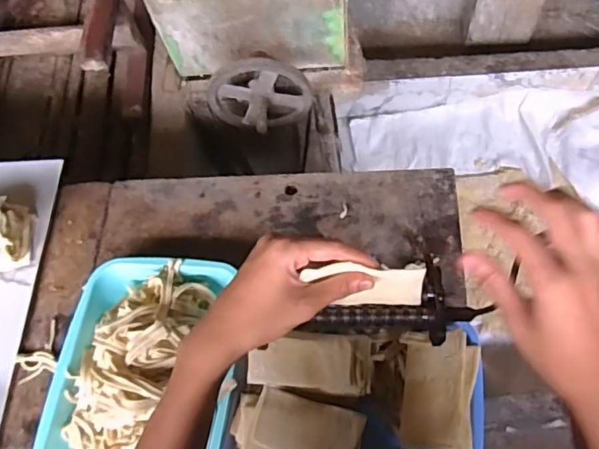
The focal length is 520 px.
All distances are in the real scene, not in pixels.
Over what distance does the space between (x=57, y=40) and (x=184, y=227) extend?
809 mm

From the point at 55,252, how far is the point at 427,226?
53.5 cm

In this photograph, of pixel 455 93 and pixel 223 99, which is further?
pixel 455 93

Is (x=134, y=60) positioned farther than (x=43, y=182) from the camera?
Yes

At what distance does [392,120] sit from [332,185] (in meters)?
1.05

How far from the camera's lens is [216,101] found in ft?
3.56

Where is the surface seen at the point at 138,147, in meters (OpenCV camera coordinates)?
(-0.375, -0.184, 1.316)

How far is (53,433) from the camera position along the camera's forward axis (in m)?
0.68

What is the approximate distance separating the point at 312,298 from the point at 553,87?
156.2 cm

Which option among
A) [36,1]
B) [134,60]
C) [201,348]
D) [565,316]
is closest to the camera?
[565,316]

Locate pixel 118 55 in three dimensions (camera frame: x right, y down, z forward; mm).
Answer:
(-458, -437, 1435)

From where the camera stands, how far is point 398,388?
65.7 cm

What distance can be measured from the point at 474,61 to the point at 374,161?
45.8cm

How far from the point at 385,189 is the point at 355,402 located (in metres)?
0.31

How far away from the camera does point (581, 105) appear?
5.605ft

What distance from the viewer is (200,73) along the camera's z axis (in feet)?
3.68

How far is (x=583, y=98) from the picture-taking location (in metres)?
1.68

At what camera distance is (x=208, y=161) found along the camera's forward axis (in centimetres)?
122.0

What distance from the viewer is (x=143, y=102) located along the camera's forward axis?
1.30 m

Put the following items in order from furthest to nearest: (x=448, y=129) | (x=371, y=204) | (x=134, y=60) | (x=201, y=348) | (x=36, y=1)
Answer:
(x=448, y=129) → (x=36, y=1) → (x=134, y=60) → (x=371, y=204) → (x=201, y=348)

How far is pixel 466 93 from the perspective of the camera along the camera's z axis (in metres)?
1.70

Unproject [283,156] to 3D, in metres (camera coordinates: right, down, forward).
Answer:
(-0.035, -0.164, 1.281)
